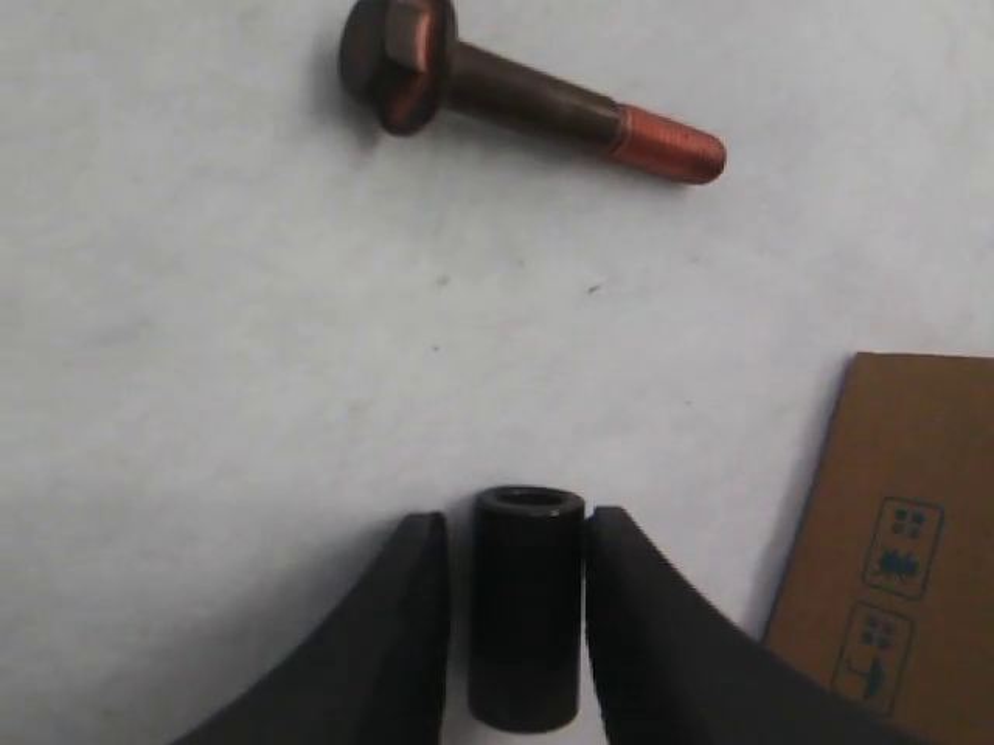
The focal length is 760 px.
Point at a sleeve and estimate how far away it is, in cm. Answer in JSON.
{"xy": [525, 620], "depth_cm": 11.0}
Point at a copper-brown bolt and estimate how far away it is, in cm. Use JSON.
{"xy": [521, 95], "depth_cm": 11.0}
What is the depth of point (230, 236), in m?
0.098
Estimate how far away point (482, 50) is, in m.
0.107
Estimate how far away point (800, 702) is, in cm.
6.9
